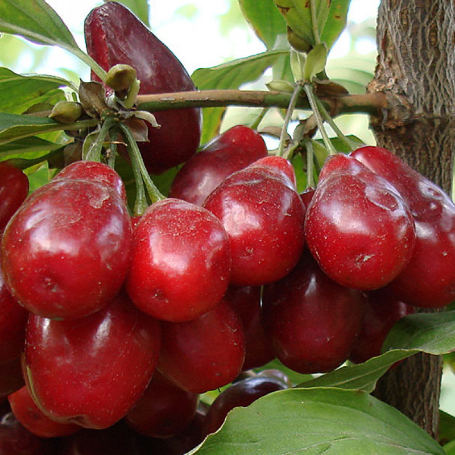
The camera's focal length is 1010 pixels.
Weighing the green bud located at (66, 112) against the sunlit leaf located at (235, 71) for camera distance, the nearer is the green bud.
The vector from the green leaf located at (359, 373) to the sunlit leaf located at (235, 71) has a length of 7.8 cm.
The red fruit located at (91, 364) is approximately 1.8 cm in width.
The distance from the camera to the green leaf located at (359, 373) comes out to 14.2 cm.
